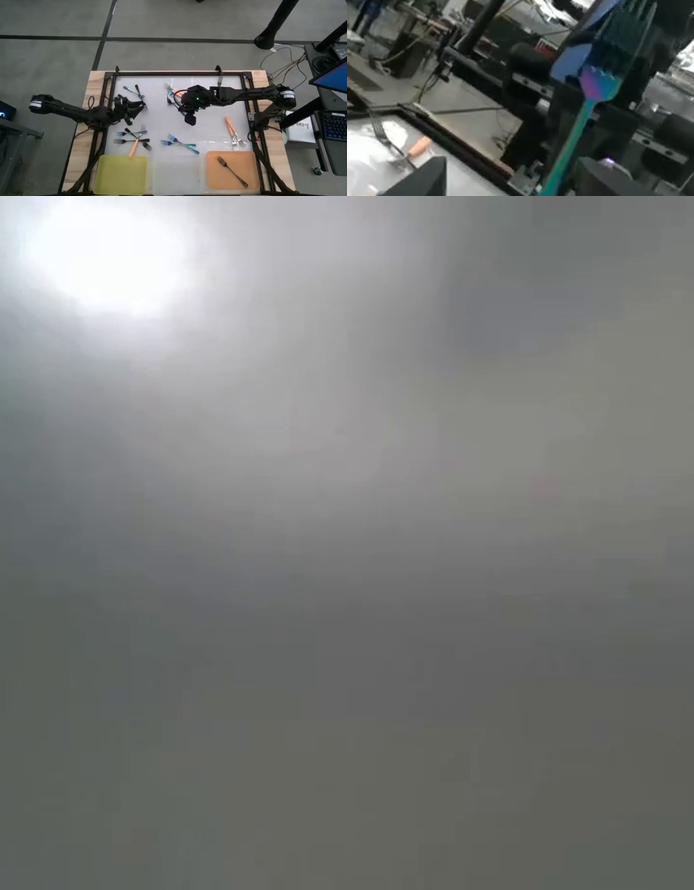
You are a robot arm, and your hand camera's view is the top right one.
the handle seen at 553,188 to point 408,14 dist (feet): 15.3
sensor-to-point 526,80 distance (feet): 1.2
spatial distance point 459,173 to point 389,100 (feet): 10.0
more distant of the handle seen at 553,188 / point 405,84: point 405,84
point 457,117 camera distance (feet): 12.7
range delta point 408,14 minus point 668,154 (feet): 13.9
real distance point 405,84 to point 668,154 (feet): 14.0
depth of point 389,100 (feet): 11.3
